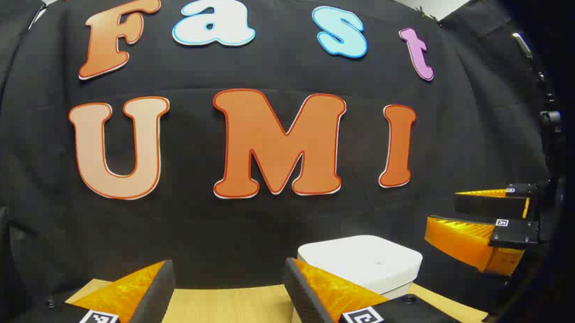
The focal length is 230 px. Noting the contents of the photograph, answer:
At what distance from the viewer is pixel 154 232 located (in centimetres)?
36.0

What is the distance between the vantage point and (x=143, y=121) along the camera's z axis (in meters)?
0.339

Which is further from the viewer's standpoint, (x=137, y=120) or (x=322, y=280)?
(x=137, y=120)

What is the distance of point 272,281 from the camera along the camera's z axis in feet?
1.488

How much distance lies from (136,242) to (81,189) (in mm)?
174

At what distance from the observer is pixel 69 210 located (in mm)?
291

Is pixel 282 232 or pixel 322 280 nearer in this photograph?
pixel 322 280

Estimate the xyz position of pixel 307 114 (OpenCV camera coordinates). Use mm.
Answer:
(43, -105, 443)

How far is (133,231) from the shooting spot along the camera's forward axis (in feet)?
1.130

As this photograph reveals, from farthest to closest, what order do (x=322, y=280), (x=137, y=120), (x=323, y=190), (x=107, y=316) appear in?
(x=323, y=190)
(x=137, y=120)
(x=322, y=280)
(x=107, y=316)

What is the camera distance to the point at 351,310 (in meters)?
0.081

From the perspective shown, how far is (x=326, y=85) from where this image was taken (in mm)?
453

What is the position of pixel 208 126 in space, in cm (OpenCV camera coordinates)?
(-14.0, -7.4, 38.3)

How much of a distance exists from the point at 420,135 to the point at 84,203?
0.852 metres

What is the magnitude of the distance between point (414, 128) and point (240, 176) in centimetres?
49.1

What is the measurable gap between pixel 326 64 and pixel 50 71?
2.025ft

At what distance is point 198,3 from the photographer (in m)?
0.354

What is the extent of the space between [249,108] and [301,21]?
0.287 meters

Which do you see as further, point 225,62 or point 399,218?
point 399,218

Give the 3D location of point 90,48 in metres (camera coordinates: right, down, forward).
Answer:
(-0.387, -0.287, 0.276)

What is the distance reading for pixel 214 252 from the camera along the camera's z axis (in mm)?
401

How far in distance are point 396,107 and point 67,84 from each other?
2.527 feet

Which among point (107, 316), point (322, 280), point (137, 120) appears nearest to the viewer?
point (107, 316)
